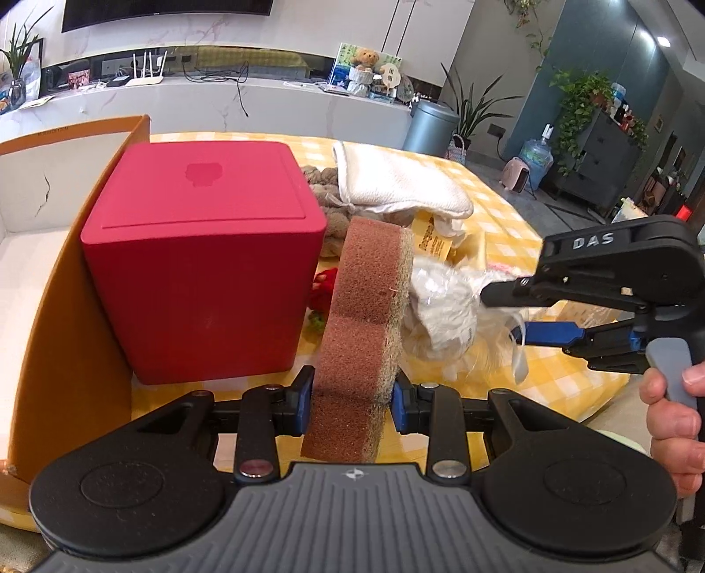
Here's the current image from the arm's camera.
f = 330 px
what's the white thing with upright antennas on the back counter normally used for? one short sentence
It's a router, normally used to provide Wi-Fi and network access.
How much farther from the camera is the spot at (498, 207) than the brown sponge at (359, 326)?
About 44.8 cm
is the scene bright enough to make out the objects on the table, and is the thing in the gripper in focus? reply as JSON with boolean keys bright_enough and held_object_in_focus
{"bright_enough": true, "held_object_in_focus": true}
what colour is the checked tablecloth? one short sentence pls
The tablecloth is yellow and white.
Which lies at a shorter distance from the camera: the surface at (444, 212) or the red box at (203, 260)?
The red box at (203, 260)
